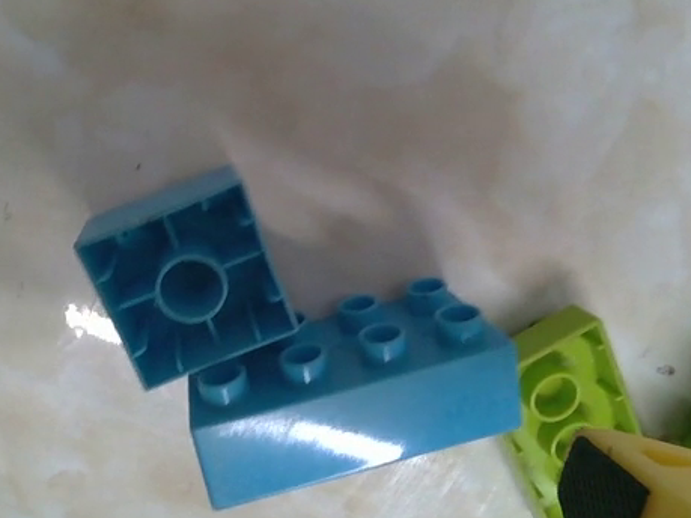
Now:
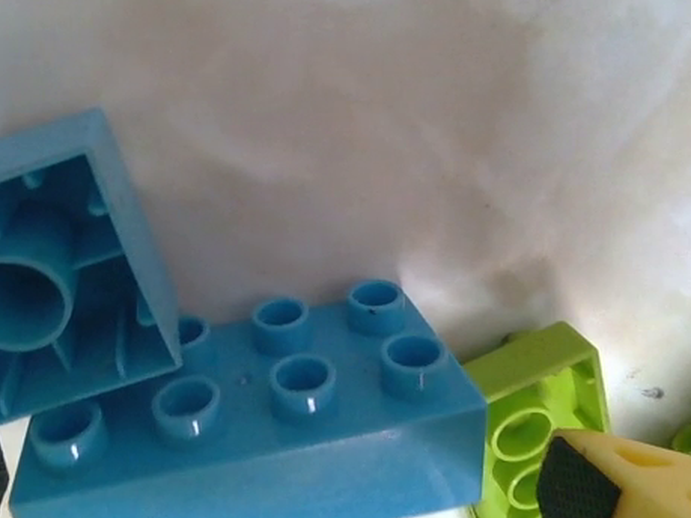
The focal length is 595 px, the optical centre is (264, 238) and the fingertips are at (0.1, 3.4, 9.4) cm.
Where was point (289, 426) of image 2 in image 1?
[375, 369]
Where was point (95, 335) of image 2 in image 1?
[231, 319]
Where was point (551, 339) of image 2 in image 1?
[566, 316]
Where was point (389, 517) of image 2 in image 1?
[453, 438]
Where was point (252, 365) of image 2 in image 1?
[341, 340]
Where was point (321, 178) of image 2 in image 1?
[380, 207]
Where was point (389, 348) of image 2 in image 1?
[440, 314]
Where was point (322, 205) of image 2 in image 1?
[383, 226]
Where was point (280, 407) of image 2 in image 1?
[368, 356]
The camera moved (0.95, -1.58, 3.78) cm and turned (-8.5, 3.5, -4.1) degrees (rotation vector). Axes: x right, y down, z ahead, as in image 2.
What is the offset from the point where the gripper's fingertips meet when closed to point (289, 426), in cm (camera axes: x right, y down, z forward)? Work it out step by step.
Match in image 1: (375, 369)
Lens distortion: small
Without the rotation = (375, 369) rotated by (8.5, -3.5, 4.1) degrees = (330, 284)
Parallax in y = 284 - 426 = -142 px
Pixels from centre = 284 - 238 = 46 px
Depth = (focal length × move down - pixels from centre × move ahead) / parallax = (595 × (-1.58) - 46 × 3.78) / (-142) = (-940.1 - 173.88) / (-142) = -1113.98 / (-142) = 7.8 cm
Right of the camera = (x - centre x) × depth / focal length = (289 - 264) × 7.8 / 595 = 0.3 cm
Down from the camera = (y - centre y) × depth / focal length = (426 - 238) × 7.8 / 595 = 2.5 cm
Offset = (right, down, depth) - fingertips = (0.3, 2.5, 7.8) - (0.1, 3.4, 9.4) = (0.2, -0.9, -1.6) cm
Between the fingers? maybe
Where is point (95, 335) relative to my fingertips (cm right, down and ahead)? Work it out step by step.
Match in image 1: (231, 319)
Lens distortion: small
Without the rotation = (231, 319) rotated by (8.5, -3.5, 4.1) degrees = (192, 227)
Parallax in y = 227 - 335 = -108 px
Pixels from centre = 227 - 238 = -11 px
Depth = (focal length × move down - pixels from centre × move ahead) / parallax = (595 × (-1.58) - (-11) × 3.78) / (-108) = (-940.1 - (-41.58)) / (-108) = -898.52 / (-108) = 8.3 cm
Right of the camera = (x - centre x) × depth / focal length = (95 - 264) × 8.3 / 595 = -2.4 cm
Down from the camera = (y - centre y) × depth / focal length = (335 - 238) × 8.3 / 595 = 1.4 cm
Offset = (right, down, depth) - fingertips = (-2.4, 1.4, 8.3) - (0.1, 3.4, 9.4) = (-2.5, -2.0, -1.1) cm
Between the fingers? no
